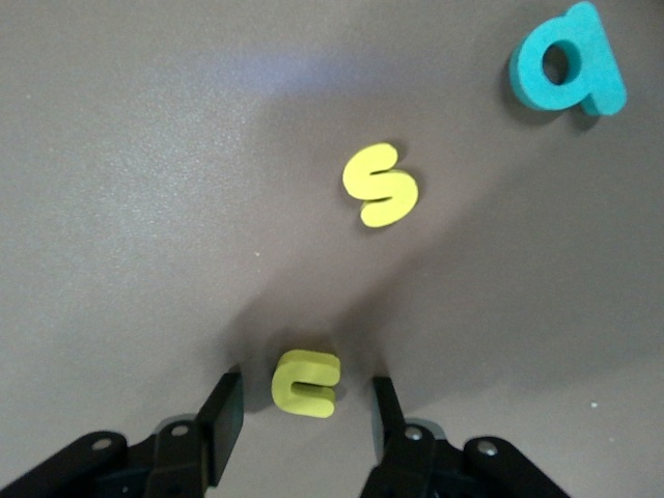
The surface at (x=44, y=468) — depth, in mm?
98 mm.
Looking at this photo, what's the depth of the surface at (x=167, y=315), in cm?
14.8 cm.
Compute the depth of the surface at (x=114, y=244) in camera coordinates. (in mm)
140 mm.
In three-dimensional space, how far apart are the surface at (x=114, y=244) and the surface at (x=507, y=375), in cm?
15.1 cm.
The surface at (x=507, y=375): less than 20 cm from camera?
Yes.
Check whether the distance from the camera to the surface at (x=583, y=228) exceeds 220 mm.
No.
